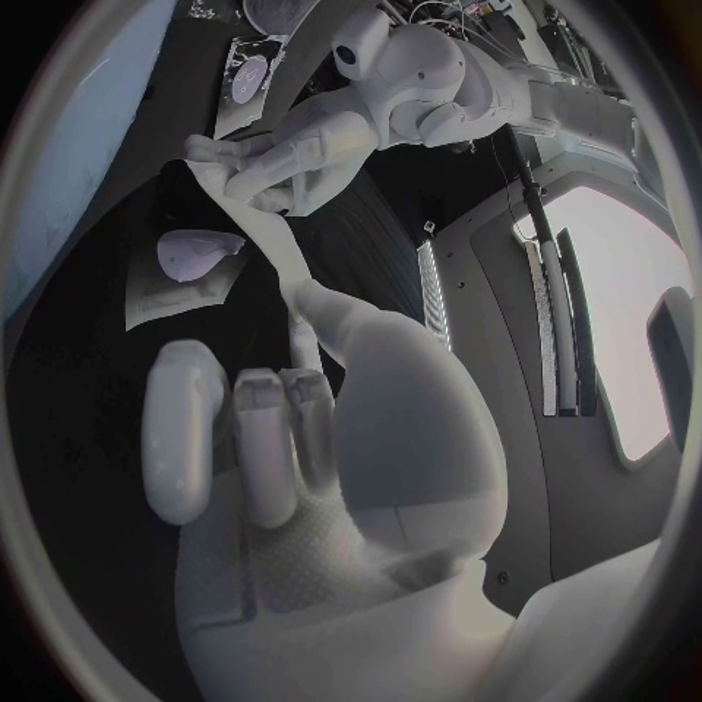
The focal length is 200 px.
**Estimate the distance between the camera and the surface at <342, 280>. Answer in a sentence.**
Relative to the camera, the surface at <342, 280> sits at a depth of 1.08 m.

**Estimate the distance between the camera and the surface at <404, 161>. Answer in a sentence.**
Relative to the camera, the surface at <404, 161> sits at a depth of 2.07 m.

**Estimate the distance between the camera and the surface at <471, 244>. Answer in a sentence.**
Relative to the camera, the surface at <471, 244> sits at a depth of 1.92 m.

**Estimate the distance between the camera and the surface at <375, 269>. Answer in a sentence.**
Relative to the camera, the surface at <375, 269> sits at a depth of 1.45 m.

